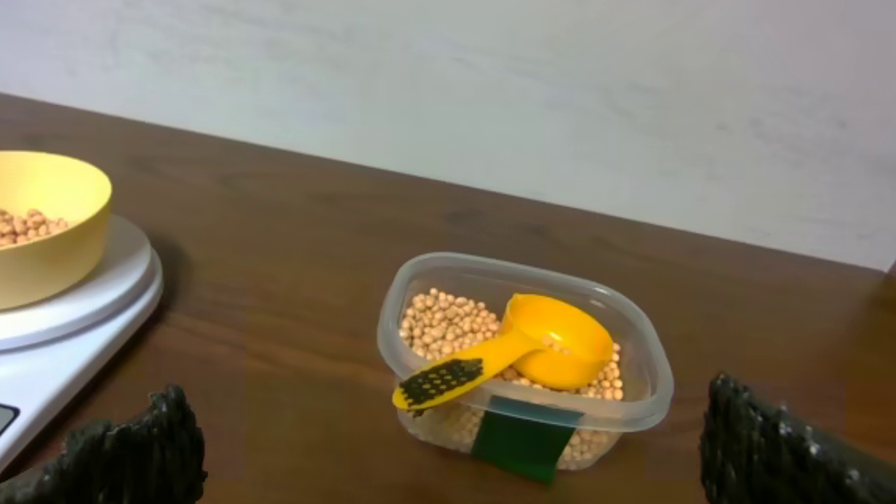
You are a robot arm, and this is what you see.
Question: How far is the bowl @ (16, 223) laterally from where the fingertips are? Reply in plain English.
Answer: Looks like 0.264 metres to the left.

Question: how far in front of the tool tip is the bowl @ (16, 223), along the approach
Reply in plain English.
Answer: Still 0.218 metres.

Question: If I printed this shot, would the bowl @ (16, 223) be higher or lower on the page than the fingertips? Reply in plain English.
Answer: The bowl @ (16, 223) is higher in the shot.

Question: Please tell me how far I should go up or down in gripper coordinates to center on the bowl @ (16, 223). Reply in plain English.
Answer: Move 0.038 metres down.

